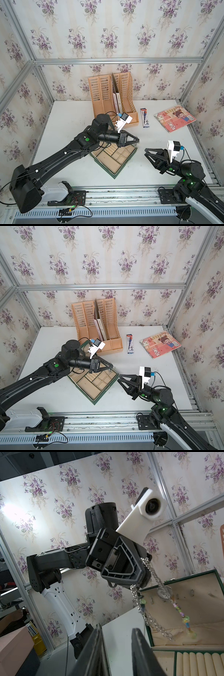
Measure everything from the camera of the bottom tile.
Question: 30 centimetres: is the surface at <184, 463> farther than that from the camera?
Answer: Yes

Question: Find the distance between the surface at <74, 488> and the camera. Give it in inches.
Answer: 30.5 inches

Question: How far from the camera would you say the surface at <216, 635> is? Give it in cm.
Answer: 30.4 centimetres

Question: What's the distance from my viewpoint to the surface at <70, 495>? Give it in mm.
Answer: 771 millimetres

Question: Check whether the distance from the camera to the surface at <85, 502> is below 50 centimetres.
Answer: No

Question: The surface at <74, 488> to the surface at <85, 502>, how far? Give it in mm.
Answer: 101 millimetres

